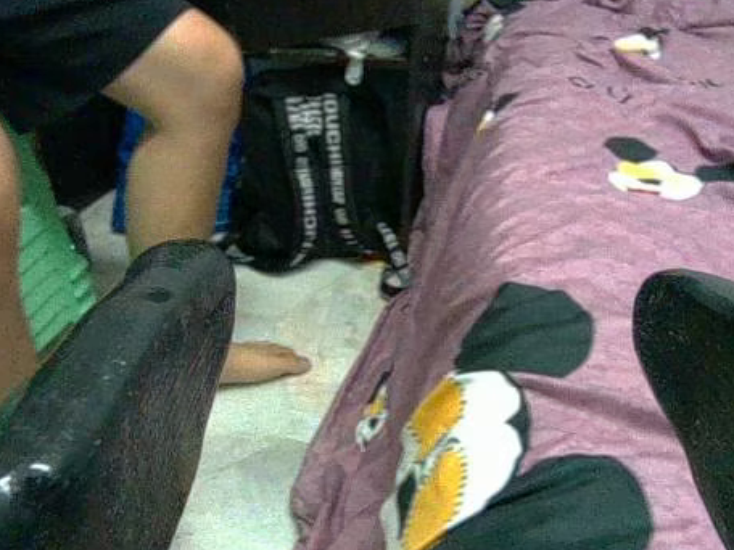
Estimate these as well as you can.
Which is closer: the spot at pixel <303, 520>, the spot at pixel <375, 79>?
The spot at pixel <303, 520>

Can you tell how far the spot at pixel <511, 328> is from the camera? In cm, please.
40.7 centimetres

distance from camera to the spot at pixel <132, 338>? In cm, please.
7.1 centimetres

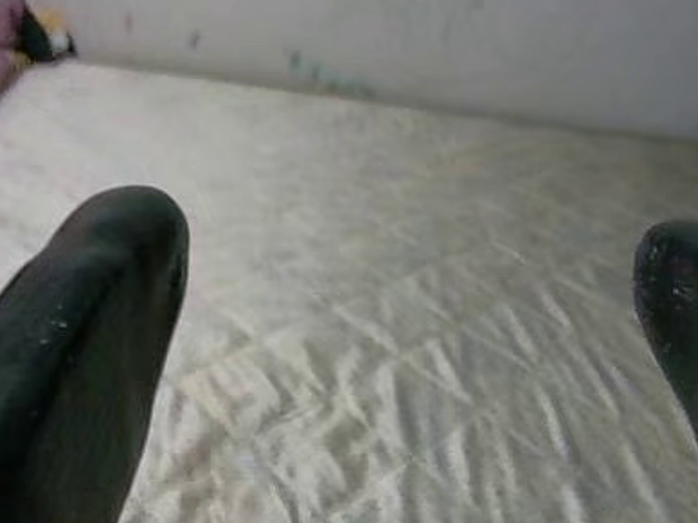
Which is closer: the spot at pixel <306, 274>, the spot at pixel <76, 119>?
The spot at pixel <306, 274>

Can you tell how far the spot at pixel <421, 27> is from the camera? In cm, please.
127.8 centimetres

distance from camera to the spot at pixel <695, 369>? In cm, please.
8.7 centimetres

